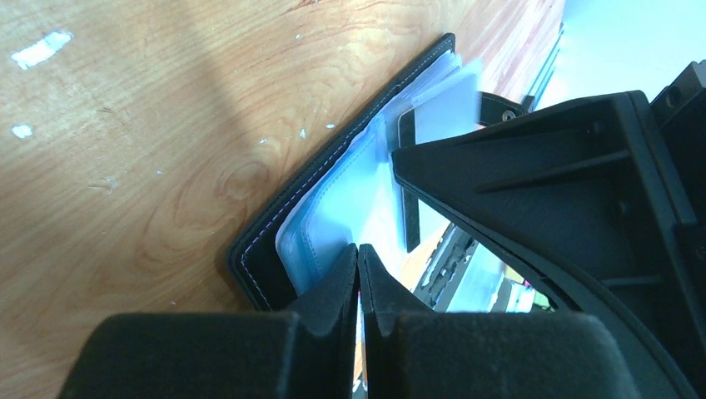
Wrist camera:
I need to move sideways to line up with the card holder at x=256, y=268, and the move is 28mm left.
